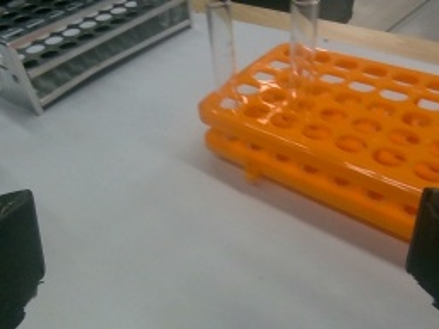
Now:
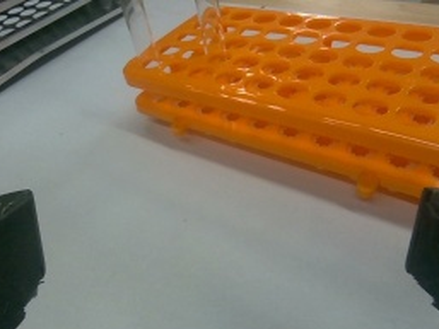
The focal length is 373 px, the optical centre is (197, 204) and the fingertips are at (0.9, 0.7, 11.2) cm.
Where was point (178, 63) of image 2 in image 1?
[257, 105]
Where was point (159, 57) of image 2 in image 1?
[236, 95]
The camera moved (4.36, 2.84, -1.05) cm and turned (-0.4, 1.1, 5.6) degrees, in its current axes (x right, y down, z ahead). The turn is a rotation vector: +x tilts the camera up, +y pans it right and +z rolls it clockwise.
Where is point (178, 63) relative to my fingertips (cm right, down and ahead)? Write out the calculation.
Same point in image 1: (257, 105)
Lens distortion: small
Corrected for the turn = (257, 105) rotated by (0.4, -1.1, -5.6) degrees = (240, 97)
Disparity in x = 240 - 178 = 62 px
Pixels from centre = 240 - 197 = 43 px
Depth = (focal length * move right - pixels from centre * move ahead) / disparity = (373 * 4.36 - 43 * (-1.05)) / 62 = (1626.28 - (-45.15)) / 62 = 1671.43 / 62 = 27.0 cm
Right of the camera = (x - centre x) * depth / focal length = (178 - 197) * 27.0 / 373 = -1.4 cm
Down from the camera = (y - centre y) * depth / focal length = (63 - 204) * 27.0 / 373 = -10.2 cm
Offset = (right, down, depth) - fingertips = (-1.4, -10.2, 27.0) - (0.9, 0.7, 11.2) = (-2.3, -10.9, 15.8) cm
Would the fingertips close on that exact spot? no
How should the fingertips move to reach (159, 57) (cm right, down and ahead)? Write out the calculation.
Same point in image 1: (236, 95)
Lens distortion: small
Corrected for the turn = (236, 95) rotated by (0.4, -1.1, -5.6) degrees = (218, 89)
Disparity in x = 218 - 159 = 59 px
Pixels from centre = 218 - 197 = 21 px
Depth = (focal length * move right - pixels from centre * move ahead) / disparity = (373 * 4.36 - 21 * (-1.05)) / 59 = (1626.28 - (-22.05)) / 59 = 1648.33 / 59 = 27.9 cm
Right of the camera = (x - centre x) * depth / focal length = (159 - 197) * 27.9 / 373 = -2.8 cm
Down from the camera = (y - centre y) * depth / focal length = (57 - 204) * 27.9 / 373 = -11.0 cm
Offset = (right, down, depth) - fingertips = (-2.8, -11.0, 27.9) - (0.9, 0.7, 11.2) = (-3.7, -11.7, 16.7) cm
Would the fingertips close on that exact spot? no
